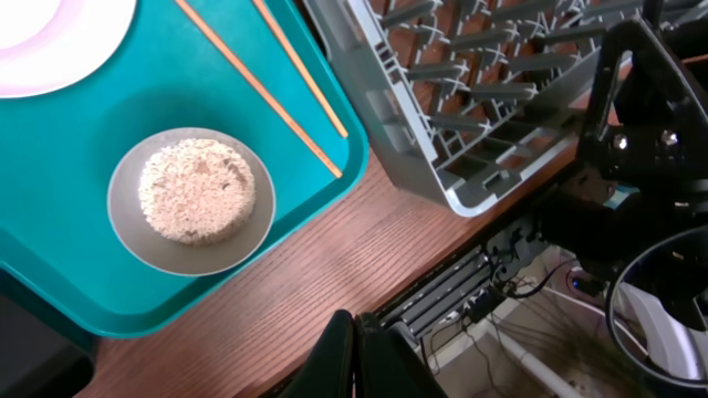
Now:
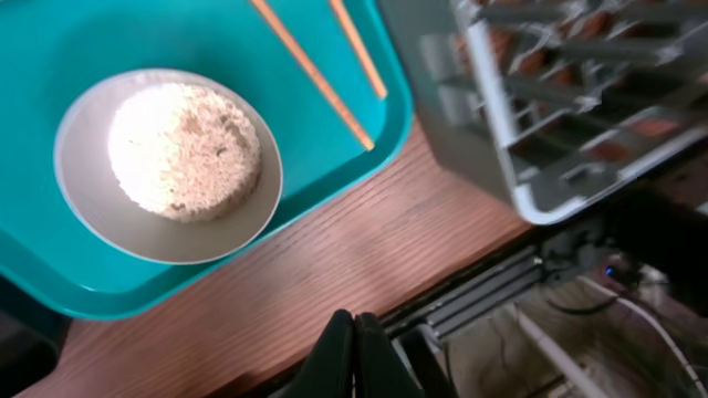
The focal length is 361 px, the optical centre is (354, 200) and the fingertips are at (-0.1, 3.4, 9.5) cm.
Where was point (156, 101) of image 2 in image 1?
[175, 152]
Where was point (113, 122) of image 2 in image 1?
[143, 171]
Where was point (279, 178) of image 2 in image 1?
[272, 202]
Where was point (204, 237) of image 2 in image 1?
[214, 254]
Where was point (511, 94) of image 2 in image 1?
[439, 127]
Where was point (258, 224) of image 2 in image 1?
[256, 240]
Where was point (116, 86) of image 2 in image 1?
[145, 145]
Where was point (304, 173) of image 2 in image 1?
[291, 199]
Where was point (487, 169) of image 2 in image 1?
[426, 181]
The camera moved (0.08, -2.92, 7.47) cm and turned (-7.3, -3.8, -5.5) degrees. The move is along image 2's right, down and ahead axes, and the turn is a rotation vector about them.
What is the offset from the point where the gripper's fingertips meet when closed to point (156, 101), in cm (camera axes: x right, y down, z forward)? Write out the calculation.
Same point in image 1: (175, 152)
Lens distortion: small
Corrected for the turn = (175, 152) rotated by (7.3, 3.8, 5.5) degrees = (207, 90)
Disparity in x = 207 - 156 = 51 px
Pixels from centre = 207 - 354 = -147 px
Depth = (focal length * move right - pixels from centre * move ahead) / disparity = (361 * 0.08 - (-147) * 7.47) / 51 = (28.88 - (-1098.09)) / 51 = 1126.97 / 51 = 22.1 cm
Right of the camera ≈ -12.2 cm
Down from the camera ≈ -6.2 cm
Offset = (right, down, depth) - fingertips = (-12.2, -6.2, 22.1) - (-0.1, 3.4, 9.5) = (-12.1, -9.6, 12.6) cm
Between the fingers? no
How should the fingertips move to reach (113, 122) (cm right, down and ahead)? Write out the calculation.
Same point in image 1: (143, 171)
Lens distortion: small
Corrected for the turn = (143, 171) rotated by (7.3, 3.8, 5.5) degrees = (176, 107)
Disparity in x = 176 - 113 = 63 px
Pixels from centre = 176 - 354 = -178 px
Depth = (focal length * move right - pixels from centre * move ahead) / disparity = (361 * 0.08 - (-178) * 7.47) / 63 = (28.88 - (-1329.66)) / 63 = 1358.54 / 63 = 21.6 cm
Right of the camera ≈ -14.6 cm
Down from the camera ≈ -4.7 cm
Offset = (right, down, depth) - fingertips = (-14.6, -4.7, 21.6) - (-0.1, 3.4, 9.5) = (-14.5, -8.1, 12.1) cm
Between the fingers? no
